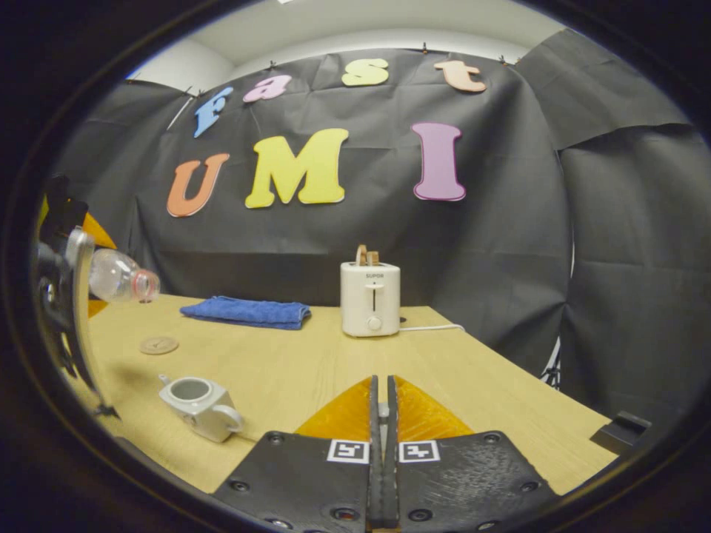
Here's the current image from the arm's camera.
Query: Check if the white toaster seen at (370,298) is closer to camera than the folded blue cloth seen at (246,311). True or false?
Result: True.
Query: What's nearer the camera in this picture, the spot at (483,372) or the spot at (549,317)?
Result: spot at (483,372)
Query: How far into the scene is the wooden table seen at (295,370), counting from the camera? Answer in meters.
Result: 0.346
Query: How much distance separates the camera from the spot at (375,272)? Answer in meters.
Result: 0.517
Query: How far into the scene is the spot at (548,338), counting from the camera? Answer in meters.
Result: 0.568
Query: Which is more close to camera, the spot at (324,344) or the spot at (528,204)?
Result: spot at (324,344)
